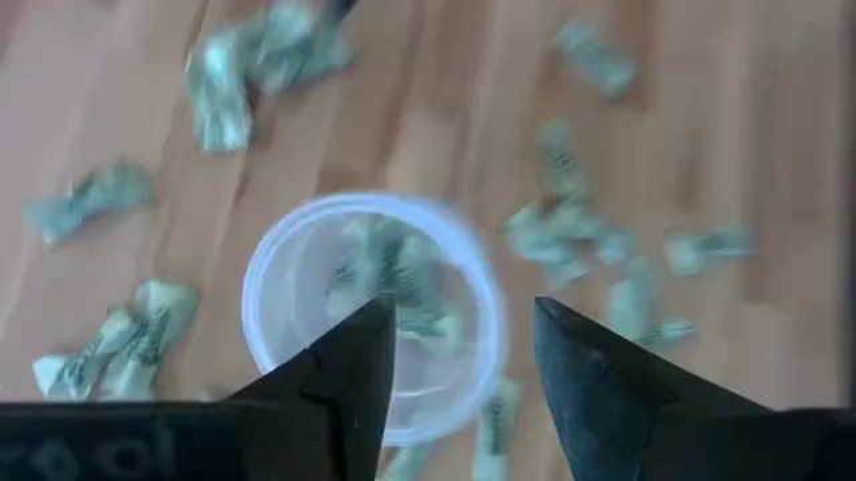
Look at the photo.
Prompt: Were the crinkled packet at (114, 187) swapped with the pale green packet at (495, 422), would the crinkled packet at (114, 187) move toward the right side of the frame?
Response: Yes.

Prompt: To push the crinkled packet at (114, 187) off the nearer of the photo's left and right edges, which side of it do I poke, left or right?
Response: Right.

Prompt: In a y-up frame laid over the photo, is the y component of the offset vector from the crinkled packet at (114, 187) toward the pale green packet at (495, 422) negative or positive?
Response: Negative.

